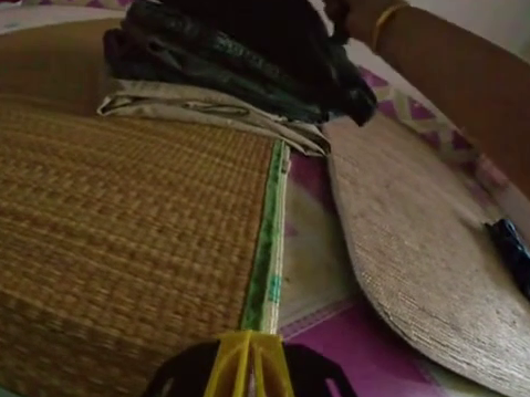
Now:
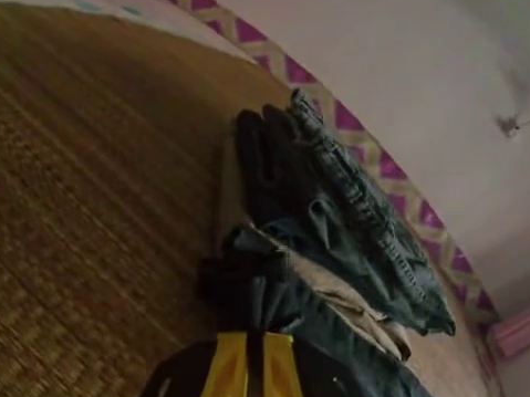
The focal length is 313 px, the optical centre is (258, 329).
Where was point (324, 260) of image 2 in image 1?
[185, 81]
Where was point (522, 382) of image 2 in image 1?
[521, 202]
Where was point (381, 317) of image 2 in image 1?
[276, 117]
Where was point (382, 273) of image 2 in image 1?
[243, 74]
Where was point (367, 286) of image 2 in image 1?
[237, 88]
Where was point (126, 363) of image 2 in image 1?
[31, 157]
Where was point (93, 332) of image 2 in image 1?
[10, 152]
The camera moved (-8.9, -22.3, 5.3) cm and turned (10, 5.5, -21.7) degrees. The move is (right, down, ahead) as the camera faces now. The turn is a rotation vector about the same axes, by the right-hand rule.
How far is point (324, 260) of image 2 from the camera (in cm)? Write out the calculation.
Match in image 1: (185, 81)
Lens distortion: too large to triangulate
Depth ≈ 34.8 cm
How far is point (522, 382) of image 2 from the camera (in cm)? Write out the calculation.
Match in image 1: (521, 202)
Lens distortion: too large to triangulate
Depth ≈ 155.7 cm
